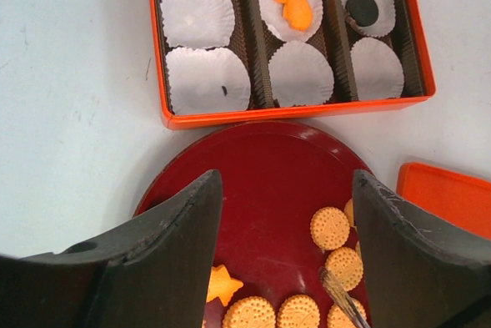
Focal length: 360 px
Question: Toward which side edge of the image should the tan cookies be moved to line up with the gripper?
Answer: left

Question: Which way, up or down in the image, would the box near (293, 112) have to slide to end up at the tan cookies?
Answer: down

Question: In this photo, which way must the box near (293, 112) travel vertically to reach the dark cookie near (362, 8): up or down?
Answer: up

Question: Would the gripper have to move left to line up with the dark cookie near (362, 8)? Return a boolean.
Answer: false

